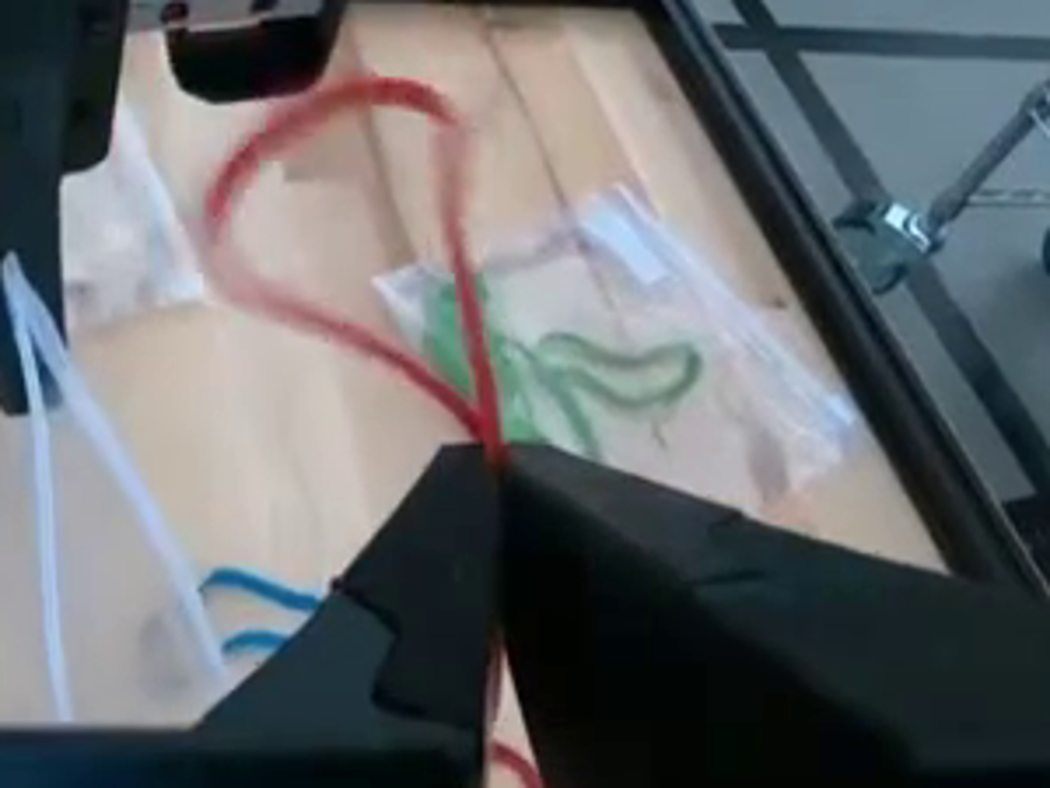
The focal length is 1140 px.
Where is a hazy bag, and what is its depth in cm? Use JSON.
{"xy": [656, 379], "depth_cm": 47.1}
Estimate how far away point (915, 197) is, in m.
1.803
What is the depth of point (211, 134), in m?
0.498
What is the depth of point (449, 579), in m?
0.074
